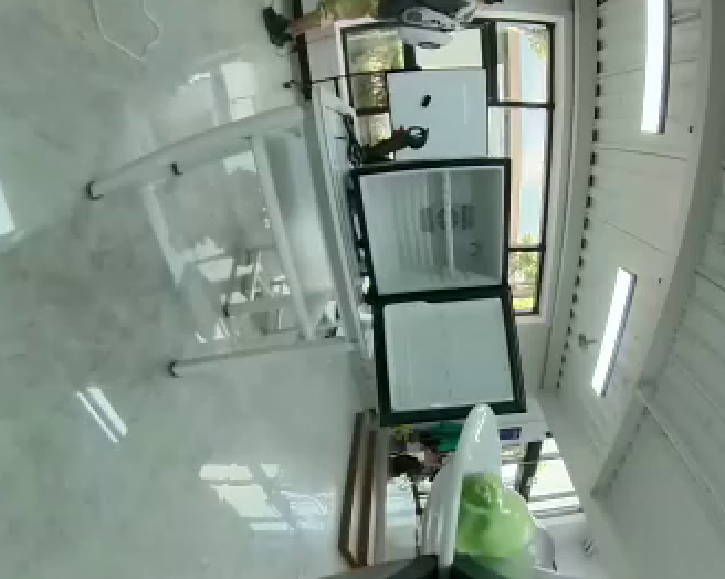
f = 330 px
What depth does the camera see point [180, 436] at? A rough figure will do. 1.2 m
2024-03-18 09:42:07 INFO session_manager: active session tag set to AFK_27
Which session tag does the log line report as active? The active session tag is AFK_27.
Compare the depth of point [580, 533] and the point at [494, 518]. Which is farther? Point [580, 533]
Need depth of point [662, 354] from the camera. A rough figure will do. 2.0 m
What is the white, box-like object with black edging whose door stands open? It is a small refrigerator.
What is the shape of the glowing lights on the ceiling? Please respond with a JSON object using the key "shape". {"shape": "long rectangle"}
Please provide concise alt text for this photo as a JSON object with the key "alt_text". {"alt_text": "Sideways view from a gripper camera of a bright room with a glossy grey floor and large windows"}
